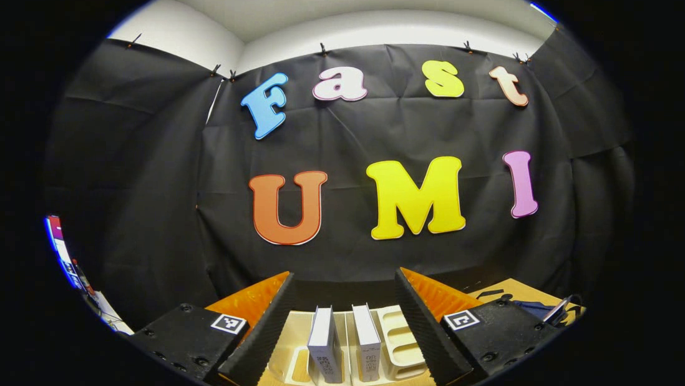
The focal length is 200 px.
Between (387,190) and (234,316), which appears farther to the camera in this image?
(387,190)

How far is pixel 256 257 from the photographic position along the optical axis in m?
0.688

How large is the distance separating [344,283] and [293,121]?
28.26 inches

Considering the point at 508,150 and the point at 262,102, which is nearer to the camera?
the point at 508,150

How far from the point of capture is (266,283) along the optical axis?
0.408 ft

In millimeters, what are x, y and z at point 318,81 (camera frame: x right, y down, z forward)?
(-108, -560, 746)

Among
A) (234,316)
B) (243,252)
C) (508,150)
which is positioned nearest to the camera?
(234,316)

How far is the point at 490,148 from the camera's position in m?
0.571

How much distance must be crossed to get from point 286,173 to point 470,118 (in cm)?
74.2

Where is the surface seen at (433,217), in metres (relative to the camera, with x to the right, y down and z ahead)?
(0.301, 0.094, 0.599)

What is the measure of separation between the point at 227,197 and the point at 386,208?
0.619 m

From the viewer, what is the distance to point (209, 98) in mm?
784

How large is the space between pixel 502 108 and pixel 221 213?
126.5 centimetres

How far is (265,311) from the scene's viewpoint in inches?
3.42

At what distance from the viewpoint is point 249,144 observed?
74.9cm

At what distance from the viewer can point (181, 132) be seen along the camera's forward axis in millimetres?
646

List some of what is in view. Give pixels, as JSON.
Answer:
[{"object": "cream bookshelf", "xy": [403, 351]}]

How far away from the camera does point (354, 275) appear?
621mm
